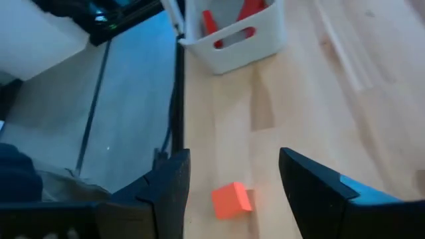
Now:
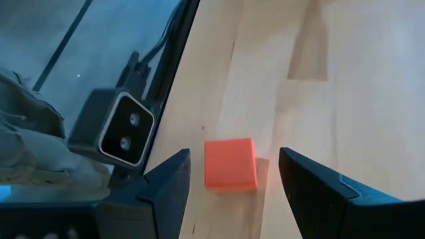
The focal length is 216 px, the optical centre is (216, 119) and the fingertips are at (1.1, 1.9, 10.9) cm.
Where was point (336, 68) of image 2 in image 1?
[279, 116]
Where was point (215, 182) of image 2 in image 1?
[222, 213]
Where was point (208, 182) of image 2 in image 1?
[217, 214]
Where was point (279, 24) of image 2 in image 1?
[238, 94]
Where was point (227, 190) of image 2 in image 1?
[231, 216]
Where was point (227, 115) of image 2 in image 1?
[221, 167]
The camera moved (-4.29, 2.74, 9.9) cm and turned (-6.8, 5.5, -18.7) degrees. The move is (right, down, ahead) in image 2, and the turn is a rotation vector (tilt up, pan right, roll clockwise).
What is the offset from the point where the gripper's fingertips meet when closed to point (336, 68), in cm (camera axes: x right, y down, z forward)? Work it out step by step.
Match in image 1: (279, 116)
Lens distortion: small
With the camera's turn undone = (279, 116) rotated by (6.8, -5.5, 18.7) degrees = (259, 108)
Parallax in x = 259 − 336 = -77 px
Pixels from centre = 259 − 216 = 43 px
Depth = (focal length × move right − pixels from centre × move ahead) ÷ parallax = (216 × (-4.29) − 43 × 9.9) ÷ (-77) = (-926.64 − 425.7) ÷ (-77) = -1352.34 ÷ (-77) = 17.6 cm
Right of the camera = (x − centre x) × depth ÷ focal length = (336 − 216) × 17.6 ÷ 216 = 9.8 cm
Down from the camera = (y − centre y) × depth ÷ focal length = (68 − 119) × 17.6 ÷ 216 = -4.2 cm
Offset = (right, down, depth) − fingertips = (9.8, -4.2, 17.6) − (1.1, 1.9, 10.9) = (8.7, -6.1, 6.7) cm
Between the fingers? no
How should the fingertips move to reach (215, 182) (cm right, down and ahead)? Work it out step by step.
Match in image 1: (222, 213)
Lens distortion: small
With the camera's turn undone = (222, 213) rotated by (6.8, -5.5, 18.7) degrees = (176, 179)
Parallax in x = 176 − 215 = -39 px
Pixels from centre = 176 − 216 = -40 px
Depth = (focal length × move right − pixels from centre × move ahead) ÷ parallax = (216 × (-4.29) − (-40) × 9.9) ÷ (-39) = (-926.64 − (-396)) ÷ (-39) = -530.64 ÷ (-39) = 13.6 cm
Right of the camera = (x − centre x) × depth ÷ focal length = (215 − 216) × 13.6 ÷ 216 = -0.1 cm
Down from the camera = (y − centre y) × depth ÷ focal length = (182 − 119) × 13.6 ÷ 216 = 4.0 cm
Offset = (right, down, depth) − fingertips = (-0.1, 4.0, 13.6) − (1.1, 1.9, 10.9) = (-1.2, 2.1, 2.7) cm
Between the fingers? no
